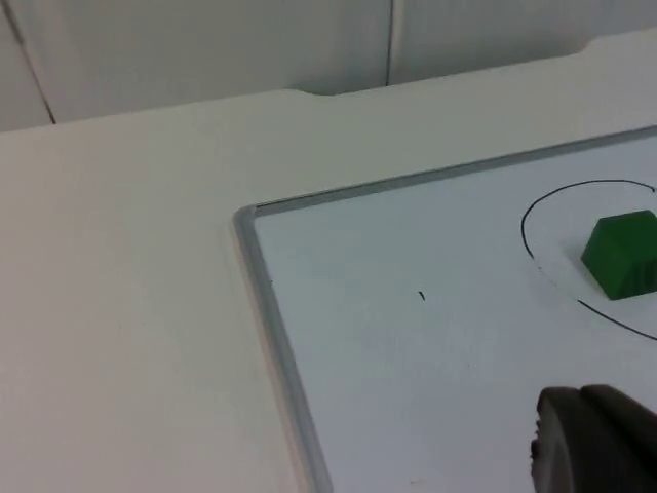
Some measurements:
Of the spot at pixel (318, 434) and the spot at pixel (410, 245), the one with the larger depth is the spot at pixel (410, 245).
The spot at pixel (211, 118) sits 71.0 cm from the camera.
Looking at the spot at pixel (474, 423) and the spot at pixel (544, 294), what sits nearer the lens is the spot at pixel (474, 423).
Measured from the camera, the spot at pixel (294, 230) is 58.6 cm away.
